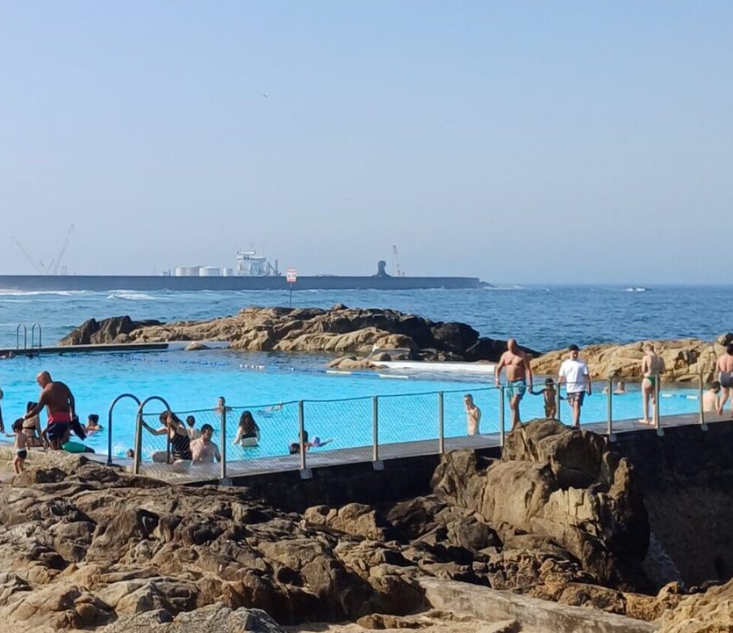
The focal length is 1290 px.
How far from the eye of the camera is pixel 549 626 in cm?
980

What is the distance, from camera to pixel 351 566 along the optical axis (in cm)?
1033

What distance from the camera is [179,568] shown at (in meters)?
9.50

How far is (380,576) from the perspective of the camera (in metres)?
10.2

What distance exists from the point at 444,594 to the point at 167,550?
2329mm

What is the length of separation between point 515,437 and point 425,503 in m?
1.79

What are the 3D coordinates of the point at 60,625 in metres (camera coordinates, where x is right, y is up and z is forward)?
(-1.89, -1.91, 7.74)

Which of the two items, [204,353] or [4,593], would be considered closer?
[4,593]

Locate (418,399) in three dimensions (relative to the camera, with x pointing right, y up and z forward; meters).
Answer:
(0.73, -1.19, 18.31)

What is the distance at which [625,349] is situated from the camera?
40.0 m

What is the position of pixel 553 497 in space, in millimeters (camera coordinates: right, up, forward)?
(2186, -2127, 15167)

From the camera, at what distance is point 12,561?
9.16 m

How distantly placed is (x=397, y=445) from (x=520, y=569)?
4.35m

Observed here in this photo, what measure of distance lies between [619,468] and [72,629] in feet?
31.8

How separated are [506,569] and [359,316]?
43971 mm

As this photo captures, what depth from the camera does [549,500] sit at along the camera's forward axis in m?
15.2

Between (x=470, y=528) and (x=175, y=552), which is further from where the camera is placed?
(x=470, y=528)

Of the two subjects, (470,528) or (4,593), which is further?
(470,528)

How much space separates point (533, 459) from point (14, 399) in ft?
54.0

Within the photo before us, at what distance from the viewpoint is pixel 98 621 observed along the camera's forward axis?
306 inches

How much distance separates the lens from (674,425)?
20575 mm

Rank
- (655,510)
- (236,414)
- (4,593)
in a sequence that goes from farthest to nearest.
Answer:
(236,414), (655,510), (4,593)

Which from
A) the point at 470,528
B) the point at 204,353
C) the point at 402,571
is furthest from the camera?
the point at 204,353
